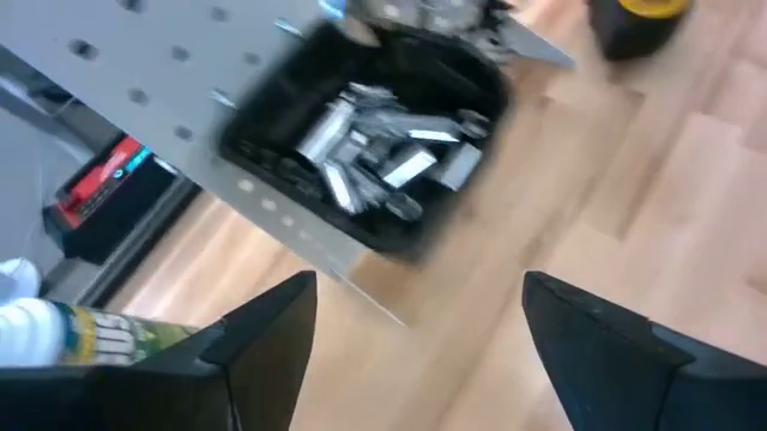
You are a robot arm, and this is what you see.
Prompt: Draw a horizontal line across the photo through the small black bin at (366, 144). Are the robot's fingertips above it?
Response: No.

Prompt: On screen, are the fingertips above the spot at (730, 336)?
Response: Yes.

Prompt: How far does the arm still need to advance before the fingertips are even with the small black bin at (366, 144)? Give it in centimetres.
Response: 10.0 centimetres.

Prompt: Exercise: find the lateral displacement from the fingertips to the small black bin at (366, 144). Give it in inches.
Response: 0.8 inches left.

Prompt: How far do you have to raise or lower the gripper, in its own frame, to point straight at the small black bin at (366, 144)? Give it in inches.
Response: 0.9 inches up.

